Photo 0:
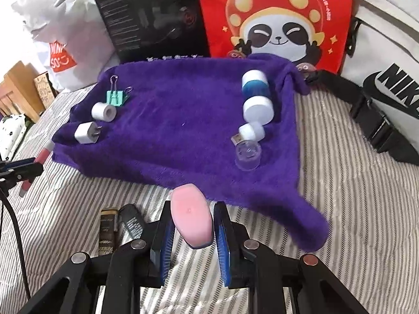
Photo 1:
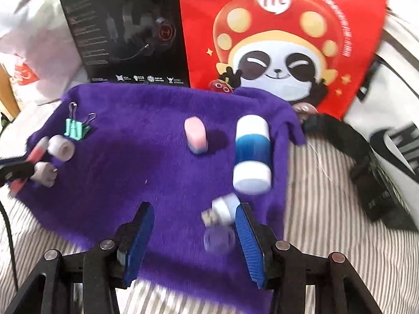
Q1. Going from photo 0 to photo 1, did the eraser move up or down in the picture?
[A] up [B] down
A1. [A]

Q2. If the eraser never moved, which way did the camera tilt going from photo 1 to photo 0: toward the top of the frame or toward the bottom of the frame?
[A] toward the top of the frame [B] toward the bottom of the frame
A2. [A]

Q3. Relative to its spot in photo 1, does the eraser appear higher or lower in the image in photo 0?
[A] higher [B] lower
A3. [B]

